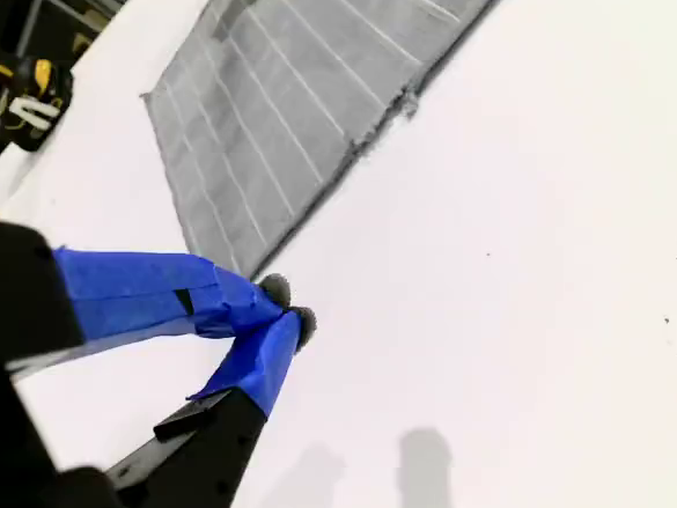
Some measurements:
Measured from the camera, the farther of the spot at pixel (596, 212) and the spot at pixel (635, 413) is the spot at pixel (596, 212).
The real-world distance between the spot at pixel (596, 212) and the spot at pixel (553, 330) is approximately 41 millimetres.
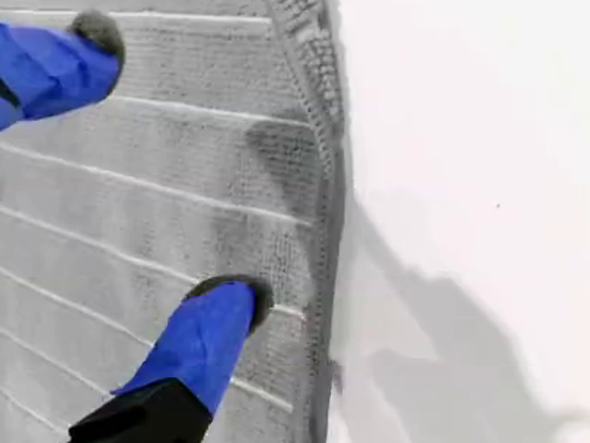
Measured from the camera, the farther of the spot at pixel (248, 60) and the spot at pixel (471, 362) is the spot at pixel (248, 60).
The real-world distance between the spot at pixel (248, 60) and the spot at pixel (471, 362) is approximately 91 millimetres.
